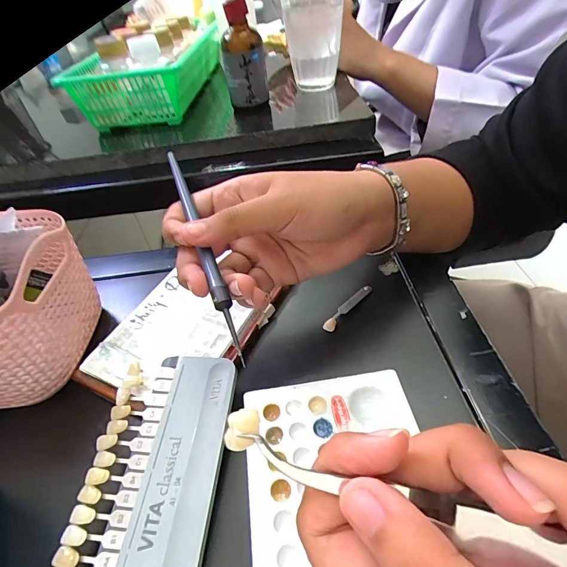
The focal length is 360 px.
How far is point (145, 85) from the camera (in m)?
0.42
